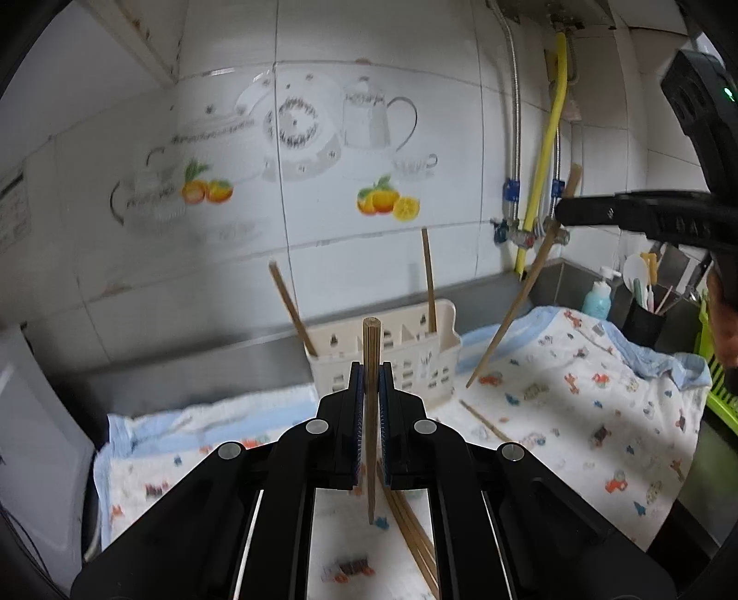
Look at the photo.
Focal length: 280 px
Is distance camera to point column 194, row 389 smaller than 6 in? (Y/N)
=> N.
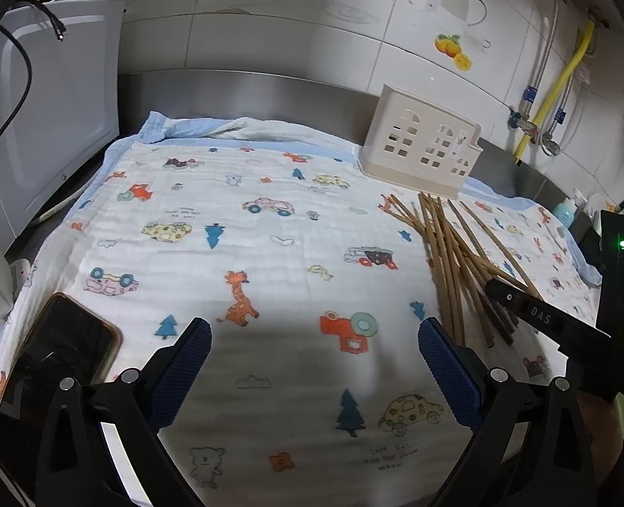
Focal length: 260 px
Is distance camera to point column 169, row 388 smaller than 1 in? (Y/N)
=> N.
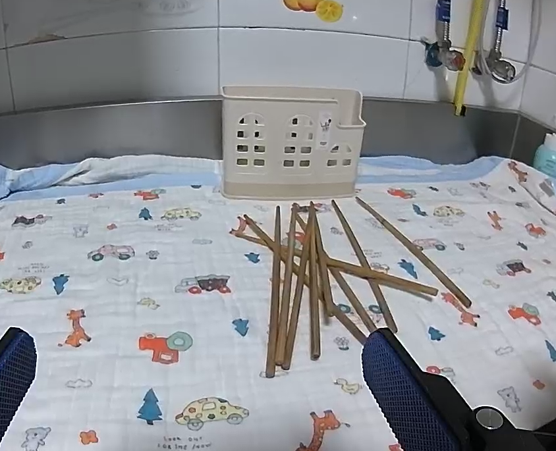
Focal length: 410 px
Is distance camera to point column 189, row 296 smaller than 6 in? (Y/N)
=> N.
